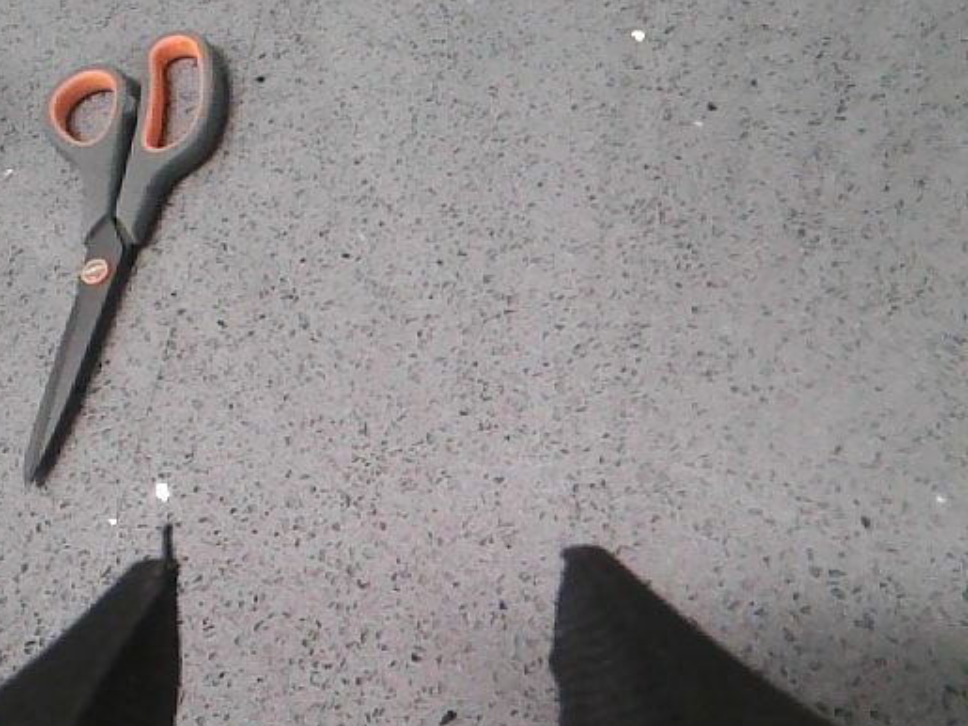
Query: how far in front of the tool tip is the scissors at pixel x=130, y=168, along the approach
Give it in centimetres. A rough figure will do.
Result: 26
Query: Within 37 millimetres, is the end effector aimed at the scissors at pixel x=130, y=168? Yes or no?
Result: No.
